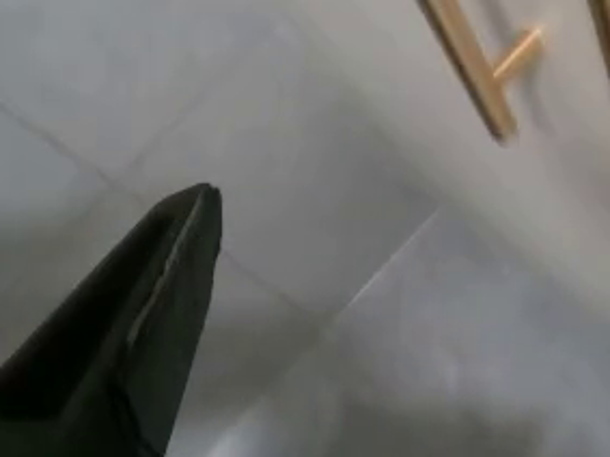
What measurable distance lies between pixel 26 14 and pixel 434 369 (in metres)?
0.562

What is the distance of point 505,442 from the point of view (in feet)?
2.506

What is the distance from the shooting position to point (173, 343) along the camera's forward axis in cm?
11.3

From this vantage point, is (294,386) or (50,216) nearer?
(50,216)

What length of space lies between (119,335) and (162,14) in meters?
0.554

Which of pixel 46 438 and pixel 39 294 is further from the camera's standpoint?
pixel 39 294

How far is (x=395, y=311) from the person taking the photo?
90.7 centimetres

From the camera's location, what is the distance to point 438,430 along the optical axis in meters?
0.813

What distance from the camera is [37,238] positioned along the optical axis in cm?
68.1

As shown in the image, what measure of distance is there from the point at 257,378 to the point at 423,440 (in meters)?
0.238

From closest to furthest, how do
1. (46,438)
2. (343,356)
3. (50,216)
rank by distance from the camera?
1. (46,438)
2. (50,216)
3. (343,356)

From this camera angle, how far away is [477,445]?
30.74 inches

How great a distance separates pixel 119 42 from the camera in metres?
0.610

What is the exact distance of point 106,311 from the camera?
105 millimetres

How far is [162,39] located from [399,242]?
1.421 ft

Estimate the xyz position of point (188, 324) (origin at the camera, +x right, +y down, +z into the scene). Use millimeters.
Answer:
(-18, 15, 119)

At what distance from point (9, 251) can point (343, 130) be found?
341 mm

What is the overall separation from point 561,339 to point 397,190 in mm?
271

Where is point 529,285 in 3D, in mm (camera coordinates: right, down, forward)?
(272, 69, 826)

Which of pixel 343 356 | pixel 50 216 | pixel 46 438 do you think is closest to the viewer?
pixel 46 438

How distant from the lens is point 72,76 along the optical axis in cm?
61.0

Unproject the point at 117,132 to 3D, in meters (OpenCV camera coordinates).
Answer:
(-0.157, -0.084, 0.657)

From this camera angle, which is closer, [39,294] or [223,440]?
[39,294]
